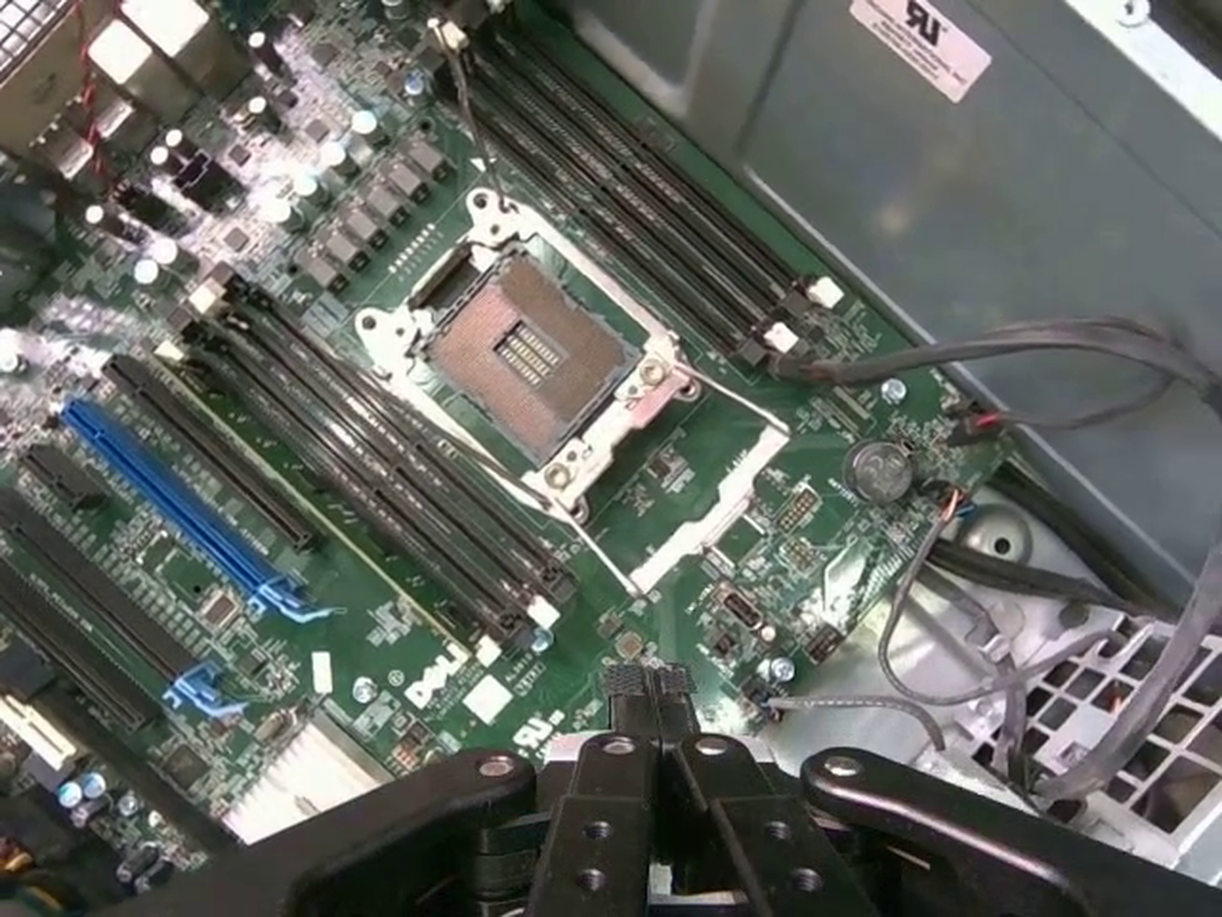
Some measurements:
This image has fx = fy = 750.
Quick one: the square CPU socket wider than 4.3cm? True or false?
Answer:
True
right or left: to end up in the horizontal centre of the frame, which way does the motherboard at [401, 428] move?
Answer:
Right
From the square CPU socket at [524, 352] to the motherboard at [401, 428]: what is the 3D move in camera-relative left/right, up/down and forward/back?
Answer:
4.1cm left, 2.6cm down, 0.0cm back
